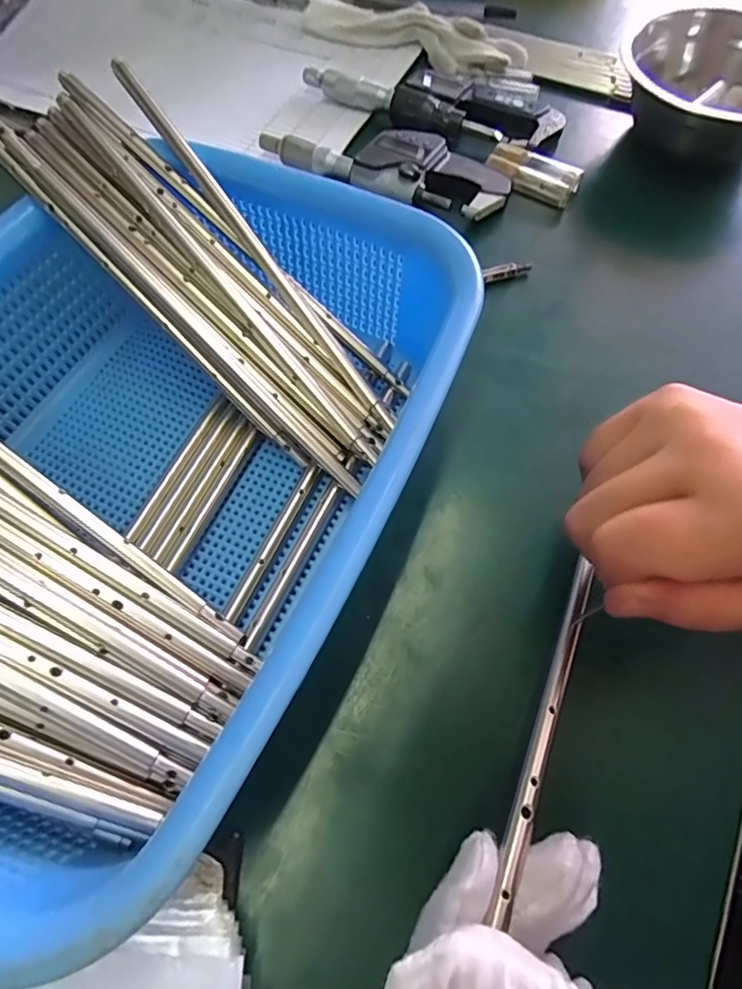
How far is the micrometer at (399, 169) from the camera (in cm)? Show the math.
Edge pixels: (261, 133), (501, 209)
Actual size: about 16.1 cm
Apparent size = sqrt((501 - 261)^2 + (209 - 133)^2) = 252 px
Focal length: about 550 px
Distance from the camera = focal length * actual size / apparent size = 550 * 16.1 / 252 = 35.1 cm
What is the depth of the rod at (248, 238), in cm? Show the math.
Edge pixels: (114, 60), (391, 427)
Actual size: about 21.3 cm
Apparent size = sqrt((391 - 114)^2 + (427 - 60)^2) = 460 px
Distance from the camera = focal length * actual size / apparent size = 550 * 21.3 / 460 = 25.5 cm
